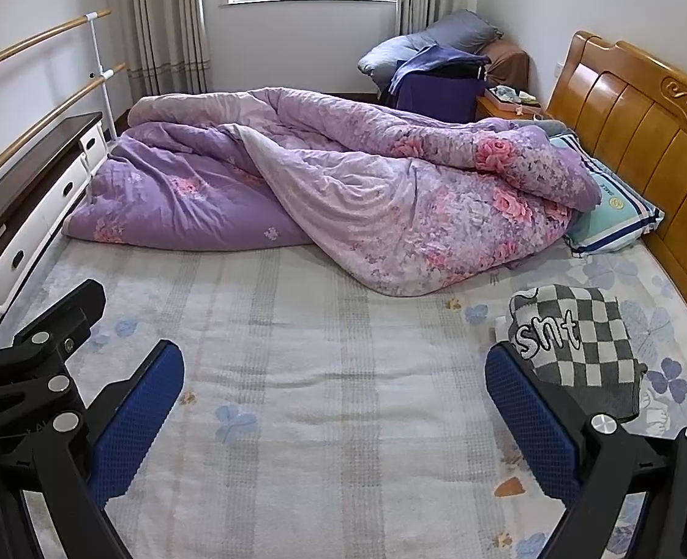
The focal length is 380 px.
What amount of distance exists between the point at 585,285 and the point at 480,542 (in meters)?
0.77

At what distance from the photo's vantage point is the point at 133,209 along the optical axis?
3.174 ft

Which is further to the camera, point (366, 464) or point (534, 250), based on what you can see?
point (534, 250)

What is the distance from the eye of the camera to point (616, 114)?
3.740 feet

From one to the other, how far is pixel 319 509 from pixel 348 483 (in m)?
0.07

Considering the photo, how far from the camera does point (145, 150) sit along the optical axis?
115.5cm

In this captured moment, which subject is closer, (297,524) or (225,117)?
(297,524)

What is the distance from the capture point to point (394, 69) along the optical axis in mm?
2220

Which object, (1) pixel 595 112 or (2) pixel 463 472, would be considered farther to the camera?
(1) pixel 595 112

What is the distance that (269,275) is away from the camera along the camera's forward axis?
94.7cm

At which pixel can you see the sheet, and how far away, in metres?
(332,484), 0.603 metres

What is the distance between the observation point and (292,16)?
2560 mm

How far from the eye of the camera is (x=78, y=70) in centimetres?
201.5

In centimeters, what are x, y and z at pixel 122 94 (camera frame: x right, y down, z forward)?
(-202.2, -163.6, 269.0)

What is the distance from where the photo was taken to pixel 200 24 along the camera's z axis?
2.42m

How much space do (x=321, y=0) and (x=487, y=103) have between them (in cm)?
171.2

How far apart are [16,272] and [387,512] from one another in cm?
186.7

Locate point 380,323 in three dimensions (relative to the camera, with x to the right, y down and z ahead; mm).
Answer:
(85, 101, 860)
